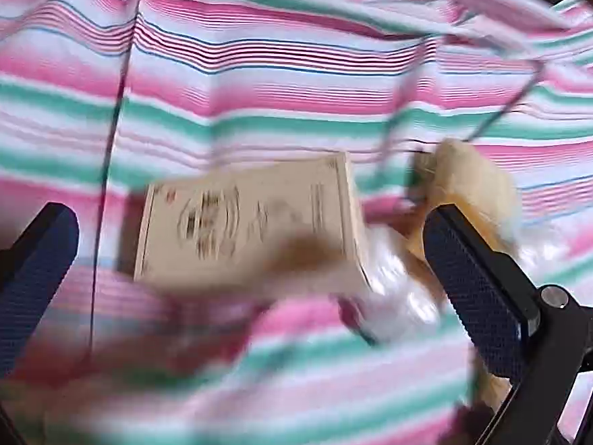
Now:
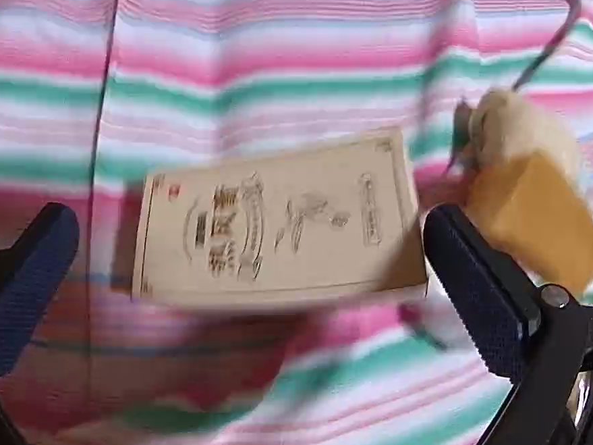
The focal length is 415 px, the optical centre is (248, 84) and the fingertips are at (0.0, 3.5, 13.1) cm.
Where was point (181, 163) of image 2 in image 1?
[179, 175]
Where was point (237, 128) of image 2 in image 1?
[227, 152]
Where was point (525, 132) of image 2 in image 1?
[471, 179]
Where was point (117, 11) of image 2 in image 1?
[133, 41]
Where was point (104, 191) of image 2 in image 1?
[114, 192]
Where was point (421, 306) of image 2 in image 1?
[365, 305]
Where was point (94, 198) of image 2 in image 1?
[106, 197]
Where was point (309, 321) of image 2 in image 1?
[273, 308]
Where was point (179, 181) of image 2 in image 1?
[175, 188]
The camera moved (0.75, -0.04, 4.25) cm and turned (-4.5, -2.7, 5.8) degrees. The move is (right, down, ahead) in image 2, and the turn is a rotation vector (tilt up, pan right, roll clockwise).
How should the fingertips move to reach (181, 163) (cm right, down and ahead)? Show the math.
In image 1: (179, 175)
Lens distortion: small
Corrected for the turn = (179, 175) rotated by (4.5, 2.7, -5.8) degrees = (207, 146)
Disparity in x = 207 - 181 = 26 px
Pixels from centre = 207 - 248 = -41 px
Depth = (focal length * move right - pixels from centre * move ahead) / disparity = (415 * 0.75 - (-41) * 4.25) / 26 = (311.25 - (-174.25)) / 26 = 485.5 / 26 = 18.7 cm
Right of the camera ≈ -3.1 cm
Down from the camera ≈ 3.7 cm
From the fingertips = (right, down, depth) - fingertips = (-3.1, 3.7, 18.7) - (0.0, 3.5, 13.1) = (-3.1, 0.2, 5.6) cm
Between the fingers? no
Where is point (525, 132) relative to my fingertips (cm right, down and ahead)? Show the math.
In image 1: (471, 179)
Lens distortion: too large to triangulate
Depth by eye ≈ 16.9 cm
Right of the camera ≈ 13.5 cm
Down from the camera ≈ 2.4 cm
From the fingertips = (right, down, depth) - fingertips = (13.5, 2.4, 16.9) - (0.0, 3.5, 13.1) = (13.5, -1.1, 3.8) cm
Between the fingers? no
